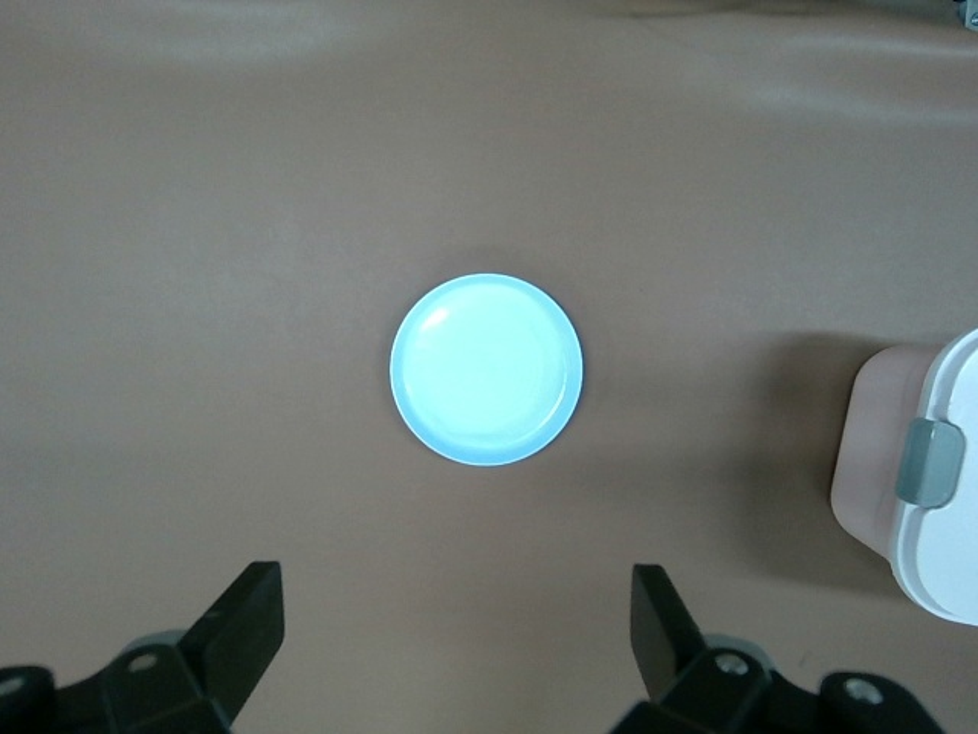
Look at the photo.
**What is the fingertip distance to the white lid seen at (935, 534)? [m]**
0.450 metres

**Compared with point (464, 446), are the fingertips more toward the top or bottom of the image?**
bottom

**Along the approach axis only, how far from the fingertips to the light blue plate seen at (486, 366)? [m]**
0.425 metres

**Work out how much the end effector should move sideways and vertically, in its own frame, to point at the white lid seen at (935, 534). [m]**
right by 0.345 metres / down by 0.084 metres

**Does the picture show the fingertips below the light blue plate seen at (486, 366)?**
yes

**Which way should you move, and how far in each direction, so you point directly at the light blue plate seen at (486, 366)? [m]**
right by 0.002 metres / up by 0.032 metres

